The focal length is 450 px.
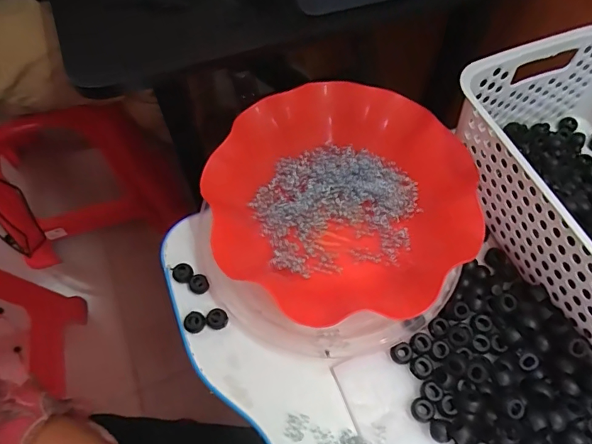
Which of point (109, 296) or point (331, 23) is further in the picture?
point (109, 296)

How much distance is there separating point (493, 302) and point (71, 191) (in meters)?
1.24

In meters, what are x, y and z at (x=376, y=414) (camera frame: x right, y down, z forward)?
(0.063, 0.152, 0.358)

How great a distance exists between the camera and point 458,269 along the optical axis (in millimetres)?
399

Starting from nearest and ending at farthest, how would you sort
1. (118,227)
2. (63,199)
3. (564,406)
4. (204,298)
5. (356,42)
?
(564,406), (204,298), (356,42), (118,227), (63,199)

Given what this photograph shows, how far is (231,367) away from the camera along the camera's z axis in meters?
0.37

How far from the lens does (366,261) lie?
41.3 cm

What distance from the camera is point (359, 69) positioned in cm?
57.5

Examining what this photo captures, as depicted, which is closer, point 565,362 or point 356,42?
point 565,362

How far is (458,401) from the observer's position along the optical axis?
34.4 centimetres

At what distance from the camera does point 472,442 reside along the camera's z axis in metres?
0.33

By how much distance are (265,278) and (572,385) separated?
0.797ft

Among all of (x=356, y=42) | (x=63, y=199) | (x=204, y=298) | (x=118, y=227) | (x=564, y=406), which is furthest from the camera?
(x=63, y=199)

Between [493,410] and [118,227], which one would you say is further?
[118,227]

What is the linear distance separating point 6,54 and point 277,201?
0.48 metres

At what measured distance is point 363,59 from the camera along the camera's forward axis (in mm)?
552

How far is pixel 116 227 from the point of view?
1110mm

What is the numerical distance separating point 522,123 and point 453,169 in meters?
0.14

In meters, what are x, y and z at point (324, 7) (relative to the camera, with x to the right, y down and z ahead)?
(0.025, -0.191, 0.404)

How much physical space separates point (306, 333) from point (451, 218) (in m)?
0.16

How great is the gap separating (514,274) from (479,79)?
0.566ft

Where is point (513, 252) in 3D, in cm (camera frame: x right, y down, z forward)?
(19.2, 2.7, 40.2)

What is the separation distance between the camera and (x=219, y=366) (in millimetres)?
376
